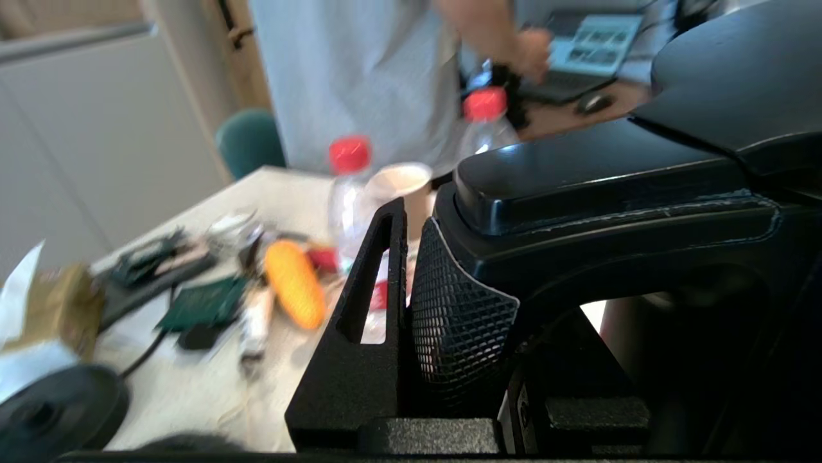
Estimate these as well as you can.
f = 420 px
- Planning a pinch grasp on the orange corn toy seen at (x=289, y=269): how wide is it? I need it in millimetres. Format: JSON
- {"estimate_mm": 50}
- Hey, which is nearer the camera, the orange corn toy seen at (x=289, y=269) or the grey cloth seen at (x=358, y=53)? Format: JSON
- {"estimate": "orange corn toy"}
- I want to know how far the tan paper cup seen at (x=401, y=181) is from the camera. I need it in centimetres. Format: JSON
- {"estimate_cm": 54.2}
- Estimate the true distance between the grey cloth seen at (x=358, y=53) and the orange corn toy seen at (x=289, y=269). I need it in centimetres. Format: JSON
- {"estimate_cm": 42.0}
